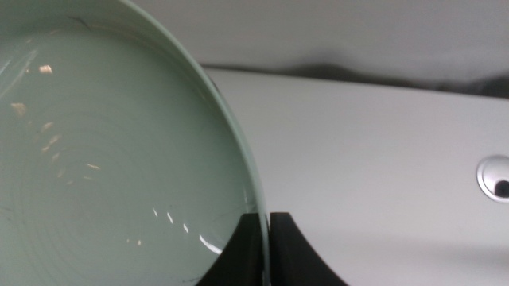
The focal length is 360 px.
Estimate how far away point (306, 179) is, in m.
0.445
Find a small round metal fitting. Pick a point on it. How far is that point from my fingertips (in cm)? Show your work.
Where the fingertips would meet: pixel (274, 238), depth ≈ 11.9 cm
Small round metal fitting: pixel (495, 176), depth ≈ 43.1 cm
Ahead = object depth − fingertip depth = 43.1 − 11.9 = 31.2 cm
Right of the fingertips ≈ 28.1 cm
Down from the fingertips ≈ 1.0 cm
Total distance = √(ahead² + right² + down²) = √(31.2² + 28.1² + 1.0²) = 42.0 cm
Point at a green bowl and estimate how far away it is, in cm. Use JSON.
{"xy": [104, 159], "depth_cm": 14.5}
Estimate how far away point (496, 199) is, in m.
0.424
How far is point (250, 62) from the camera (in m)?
0.488
